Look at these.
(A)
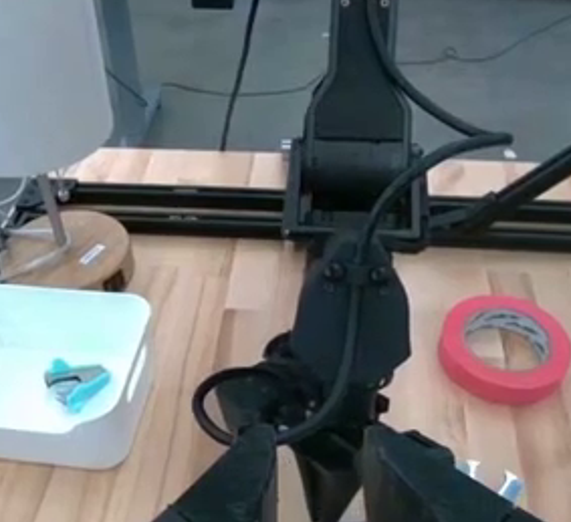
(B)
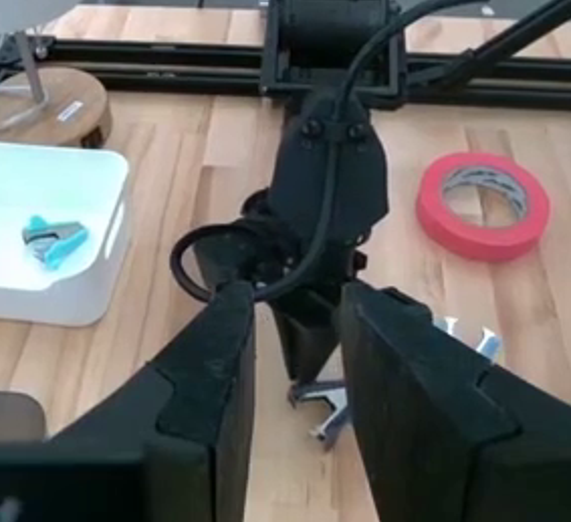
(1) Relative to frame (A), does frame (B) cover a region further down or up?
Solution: down
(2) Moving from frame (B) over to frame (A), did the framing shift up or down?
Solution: up
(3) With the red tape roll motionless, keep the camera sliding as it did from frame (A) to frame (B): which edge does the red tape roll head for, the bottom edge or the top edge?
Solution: the top edge
